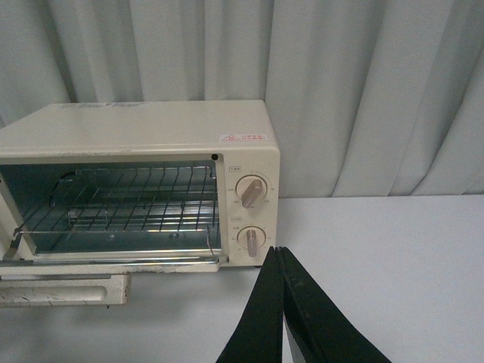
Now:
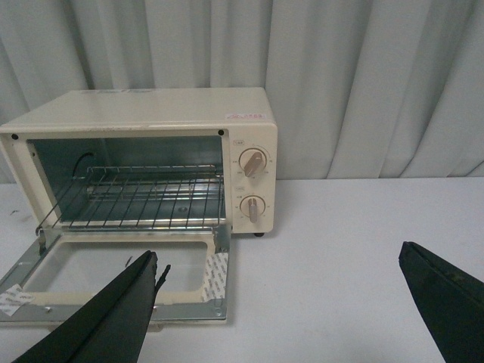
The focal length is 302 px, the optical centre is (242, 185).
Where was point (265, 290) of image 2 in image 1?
hidden
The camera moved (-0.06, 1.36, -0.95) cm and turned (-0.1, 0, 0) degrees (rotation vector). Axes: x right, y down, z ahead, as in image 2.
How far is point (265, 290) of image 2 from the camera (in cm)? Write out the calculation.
Match in image 1: hidden, so can't triangulate
Estimated depth ≈ 40.3 cm
